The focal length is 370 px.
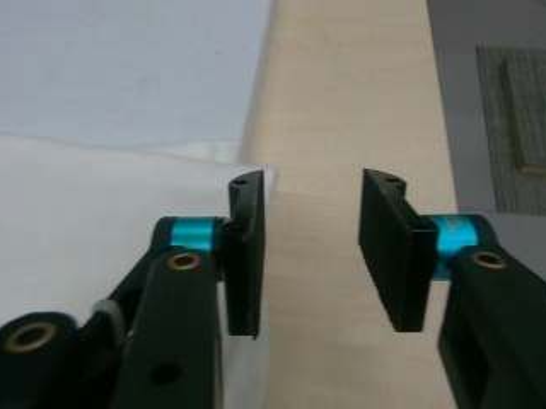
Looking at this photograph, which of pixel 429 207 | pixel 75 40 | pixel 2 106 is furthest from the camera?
pixel 75 40

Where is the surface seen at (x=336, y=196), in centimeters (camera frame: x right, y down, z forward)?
(3.2, -0.4, 18.4)

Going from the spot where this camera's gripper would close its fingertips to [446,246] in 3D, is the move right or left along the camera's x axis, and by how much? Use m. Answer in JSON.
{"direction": "right", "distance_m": 0.027}

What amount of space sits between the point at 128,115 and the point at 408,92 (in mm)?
158

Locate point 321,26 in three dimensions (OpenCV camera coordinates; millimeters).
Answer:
(34, -122, 253)

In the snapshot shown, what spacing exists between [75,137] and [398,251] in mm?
174

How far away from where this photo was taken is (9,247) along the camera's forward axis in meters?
0.146

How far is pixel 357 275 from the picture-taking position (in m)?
0.163

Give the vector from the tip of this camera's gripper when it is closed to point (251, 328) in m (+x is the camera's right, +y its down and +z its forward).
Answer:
(-0.015, 0.023, -0.025)

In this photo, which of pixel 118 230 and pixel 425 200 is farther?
pixel 425 200

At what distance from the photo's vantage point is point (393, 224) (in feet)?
0.282

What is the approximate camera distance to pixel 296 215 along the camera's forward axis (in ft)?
0.592

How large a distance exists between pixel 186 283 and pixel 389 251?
50 mm

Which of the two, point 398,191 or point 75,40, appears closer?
point 398,191

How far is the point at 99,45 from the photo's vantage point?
22.8cm

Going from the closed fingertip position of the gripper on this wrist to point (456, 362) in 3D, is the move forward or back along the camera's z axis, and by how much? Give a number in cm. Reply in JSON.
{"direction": "back", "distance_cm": 4.0}

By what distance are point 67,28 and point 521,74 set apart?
124.3 cm

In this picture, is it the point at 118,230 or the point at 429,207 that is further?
the point at 429,207

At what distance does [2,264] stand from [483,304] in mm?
162

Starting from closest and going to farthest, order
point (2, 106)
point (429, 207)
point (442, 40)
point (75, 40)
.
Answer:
point (429, 207) → point (2, 106) → point (75, 40) → point (442, 40)

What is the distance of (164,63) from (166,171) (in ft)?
0.266

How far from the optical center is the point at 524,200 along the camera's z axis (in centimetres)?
91.5

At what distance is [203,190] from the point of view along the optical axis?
0.544 ft

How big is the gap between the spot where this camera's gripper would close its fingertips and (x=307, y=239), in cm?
6.2

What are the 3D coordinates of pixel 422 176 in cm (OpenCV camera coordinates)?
(7.5, -1.4, 18.6)

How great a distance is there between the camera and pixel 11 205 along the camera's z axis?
155 mm

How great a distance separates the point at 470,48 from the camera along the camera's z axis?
120.7cm
